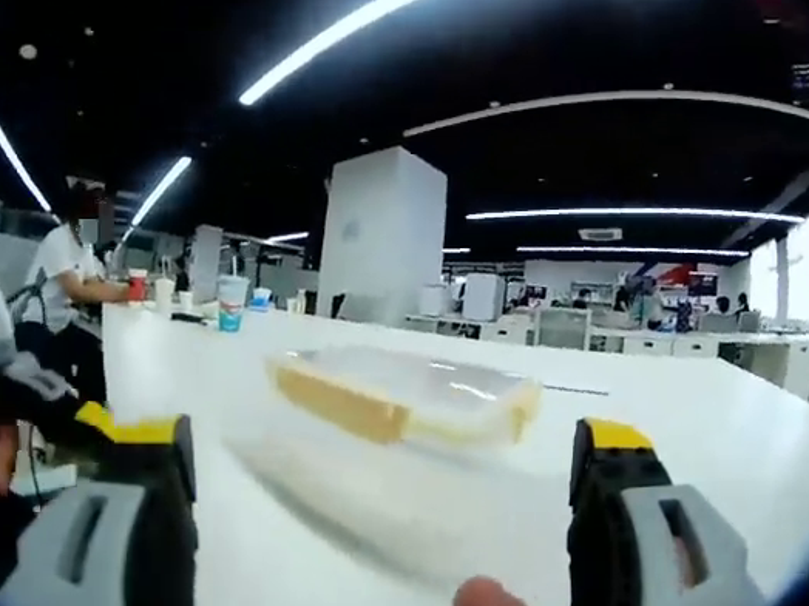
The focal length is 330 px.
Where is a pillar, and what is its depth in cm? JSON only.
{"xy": [386, 201], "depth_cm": 335.2}
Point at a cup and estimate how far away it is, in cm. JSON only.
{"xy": [232, 289], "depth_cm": 85.7}
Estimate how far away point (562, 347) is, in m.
2.065
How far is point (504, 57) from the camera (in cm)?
194.1
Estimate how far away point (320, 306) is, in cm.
374.0
